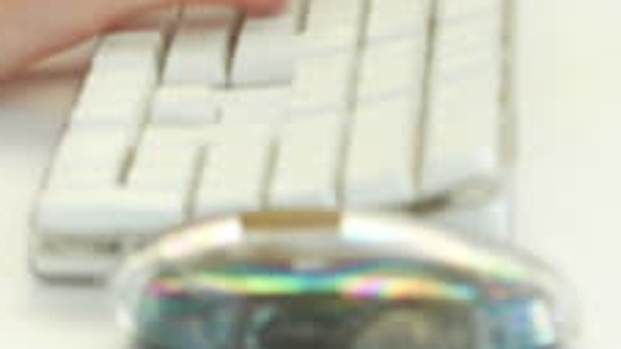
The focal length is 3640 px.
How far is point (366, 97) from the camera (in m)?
1.04
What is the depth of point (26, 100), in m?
1.12
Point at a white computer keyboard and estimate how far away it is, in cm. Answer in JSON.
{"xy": [311, 72], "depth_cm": 106.3}
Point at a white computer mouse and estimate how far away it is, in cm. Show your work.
Pixel: (342, 295)
Opposite edges: (116, 284), (572, 306)
Span in pixels = √((572 − 116)² + (306 − 284)²) = 457 px
Real span ≈ 12.0 cm
Depth = focal length × real span / span in pixels = 3640 × 12.0 / 457 = 95.6 cm
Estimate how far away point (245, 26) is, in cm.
110.8
